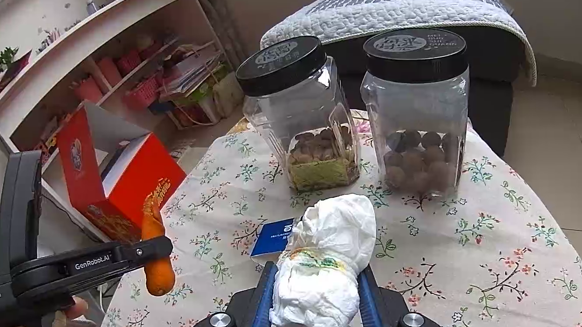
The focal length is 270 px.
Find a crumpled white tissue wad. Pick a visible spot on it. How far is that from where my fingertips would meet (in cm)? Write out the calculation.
Where the fingertips would meet: at (321, 278), depth ≈ 12.9 cm
Crumpled white tissue wad: at (327, 264), depth ≈ 9.9 cm
Forward = object depth − fingertip depth = 9.9 − 12.9 = -3.0 cm
Right of the fingertips ≈ 0.2 cm
Down from the fingertips ≈ -1.4 cm
Straight-line distance = √(forward² + right² + down²) = √((-3.0)² + 0.2² + (-1.4)²) = 3.3 cm
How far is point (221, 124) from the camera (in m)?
1.152
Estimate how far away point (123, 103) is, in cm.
99.6
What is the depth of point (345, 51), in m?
0.473
